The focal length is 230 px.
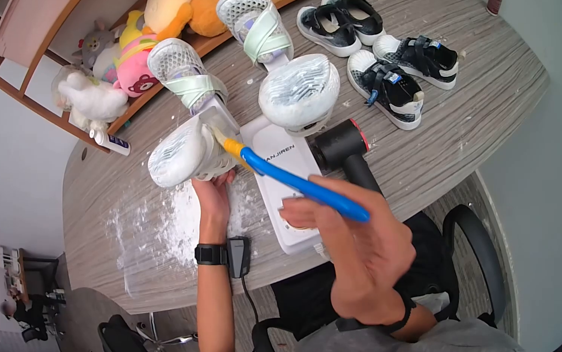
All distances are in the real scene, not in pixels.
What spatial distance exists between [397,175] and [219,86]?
32.1 cm

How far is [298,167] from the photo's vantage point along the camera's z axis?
0.327m

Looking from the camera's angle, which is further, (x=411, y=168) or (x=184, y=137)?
(x=411, y=168)

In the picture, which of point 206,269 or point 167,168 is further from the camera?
point 206,269

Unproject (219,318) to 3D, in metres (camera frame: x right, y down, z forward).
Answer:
(-0.101, 0.250, 0.335)

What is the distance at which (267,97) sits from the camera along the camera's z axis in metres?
0.173

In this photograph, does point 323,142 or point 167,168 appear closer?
point 167,168

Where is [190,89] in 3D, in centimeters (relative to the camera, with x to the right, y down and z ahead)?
(-13.5, -12.8, 30.8)

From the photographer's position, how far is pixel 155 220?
0.483 m

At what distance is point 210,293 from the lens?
344 mm

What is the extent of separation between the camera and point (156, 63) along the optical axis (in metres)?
0.271

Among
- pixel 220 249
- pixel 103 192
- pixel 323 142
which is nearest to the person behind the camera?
pixel 323 142

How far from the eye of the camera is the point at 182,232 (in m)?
0.448

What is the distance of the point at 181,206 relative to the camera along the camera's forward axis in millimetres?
466

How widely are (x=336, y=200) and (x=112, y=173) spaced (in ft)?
2.418

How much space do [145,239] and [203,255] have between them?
24.1cm

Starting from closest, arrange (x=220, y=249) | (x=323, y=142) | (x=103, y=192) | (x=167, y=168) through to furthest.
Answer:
(x=167, y=168) → (x=323, y=142) → (x=220, y=249) → (x=103, y=192)

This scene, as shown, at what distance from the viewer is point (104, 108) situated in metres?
0.465

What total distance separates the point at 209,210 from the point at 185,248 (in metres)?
0.152

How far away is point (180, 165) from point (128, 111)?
21.29 inches

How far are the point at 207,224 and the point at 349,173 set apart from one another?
0.782ft

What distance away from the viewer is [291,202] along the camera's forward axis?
183 millimetres

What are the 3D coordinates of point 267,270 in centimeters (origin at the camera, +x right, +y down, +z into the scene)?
(-2.1, 16.2, 37.5)
